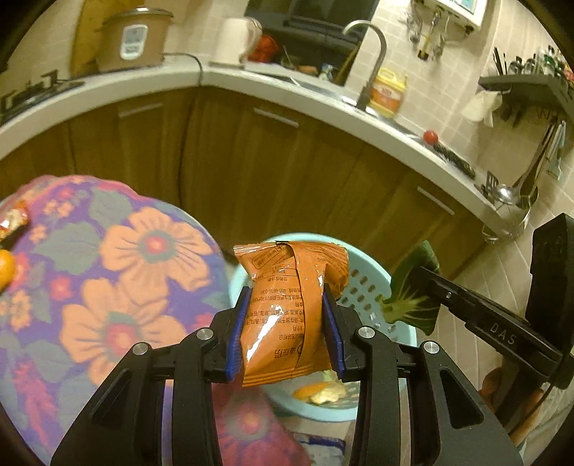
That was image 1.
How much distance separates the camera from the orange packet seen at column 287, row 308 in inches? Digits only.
3.9
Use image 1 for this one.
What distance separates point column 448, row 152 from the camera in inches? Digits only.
25.8
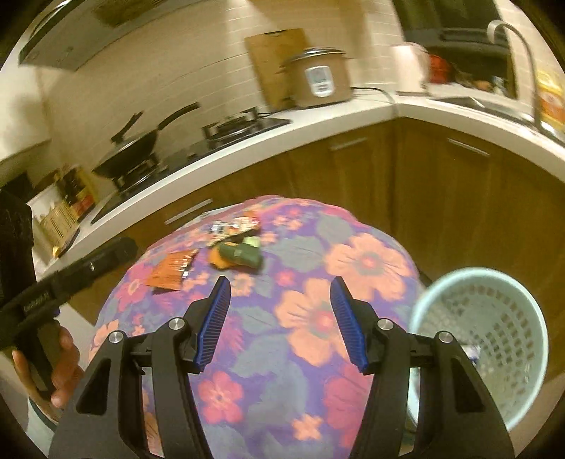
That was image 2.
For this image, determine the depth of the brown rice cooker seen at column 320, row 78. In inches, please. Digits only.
25.4
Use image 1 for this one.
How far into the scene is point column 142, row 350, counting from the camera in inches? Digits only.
2.5
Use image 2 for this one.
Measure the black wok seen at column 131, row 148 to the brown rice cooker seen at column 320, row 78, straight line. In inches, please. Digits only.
28.0
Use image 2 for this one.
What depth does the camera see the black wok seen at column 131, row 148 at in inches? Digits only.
22.5
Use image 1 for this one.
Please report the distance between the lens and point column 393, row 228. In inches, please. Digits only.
23.8
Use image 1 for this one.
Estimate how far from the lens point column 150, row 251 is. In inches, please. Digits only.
6.9
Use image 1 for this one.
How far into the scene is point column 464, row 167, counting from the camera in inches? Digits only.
25.2
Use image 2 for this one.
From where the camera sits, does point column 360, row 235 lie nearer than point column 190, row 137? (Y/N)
Y
